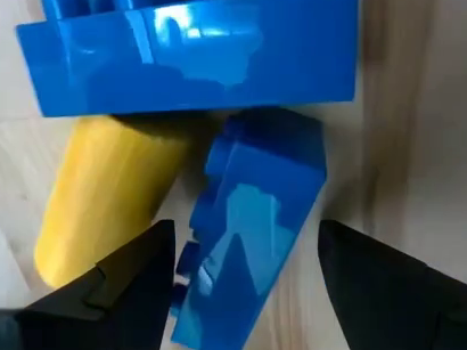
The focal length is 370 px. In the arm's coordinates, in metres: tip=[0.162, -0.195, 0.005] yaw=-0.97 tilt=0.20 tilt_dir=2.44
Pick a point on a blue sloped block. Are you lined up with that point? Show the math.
Blue sloped block: at (252, 249)
Where the gripper would land: (243, 238)
Error right in the picture ≈ 0.003 m
Error up in the picture ≈ 0.012 m, ignoring height (the point only appears below the landing spot because of the viewpoint)
Picture right, in the arm's axes = (cos(yaw), sin(yaw)) = (cos(-0.97), sin(-0.97)) = (0.565, -0.825)
Picture up, in the arm's axes = (-sin(yaw), cos(yaw)) = (0.825, 0.565)
Move = error right * picture right + error up * picture up = 0.003 * (0.565, -0.825) + 0.012 * (0.825, 0.565) = (0.012, 0.004) m
Target = tip + move = (0.162, -0.195) + (0.012, 0.004) = (0.174, -0.191) m
Length of the move = sqrt(0.012^2 + 0.004^2) = 0.013 m
Lined up (within 0.02 m)? 0.013 < 0.02, so yes
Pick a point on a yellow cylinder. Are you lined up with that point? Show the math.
Yellow cylinder: at (104, 193)
Where the gripper would land: (243, 238)
Error right in the picture ≈ -0.030 m
Error up in the picture ≈ 0.023 m
Picture right, in the arm's axes = (cos(yaw), sin(yaw)) = (cos(-0.97), sin(-0.97)) = (0.565, -0.825)
Picture up, in the arm's axes = (-sin(yaw), cos(yaw)) = (0.825, 0.565)
Move = error right * picture right + error up * picture up = -0.030 * (0.565, -0.825) + 0.023 * (0.825, 0.565) = (0.002, 0.038) m
Target = tip + move = (0.162, -0.195) + (0.002, 0.038) = (0.164, -0.157) m
Length of the move = sqrt(0.002^2 + 0.038^2) = 0.038 m
Lined up (within 0.02 m)? 0.038 >= 0.02, so no
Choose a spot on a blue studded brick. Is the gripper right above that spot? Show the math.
Blue studded brick: at (196, 43)
Where the gripper would land: (243, 238)
Error right in the picture ≈ -0.007 m
Error up in the picture ≈ 0.056 m
Picture right, in the arm's axes = (cos(yaw), sin(yaw)) = (cos(-0.97), sin(-0.97)) = (0.565, -0.825)
Picture up, in the arm's axes = (-sin(yaw), cos(yaw)) = (0.825, 0.565)
Move = error right * picture right + error up * picture up = -0.007 * (0.565, -0.825) + 0.056 * (0.825, 0.565) = (0.042, 0.037) m
Target = tip + move = (0.162, -0.195) + (0.042, 0.037) = (0.204, -0.158) m
Length of the move = sqrt(0.042^2 + 0.037^2) = 0.056 m
Lined up (within 0.02 m)? 0.056 >= 0.02, so no
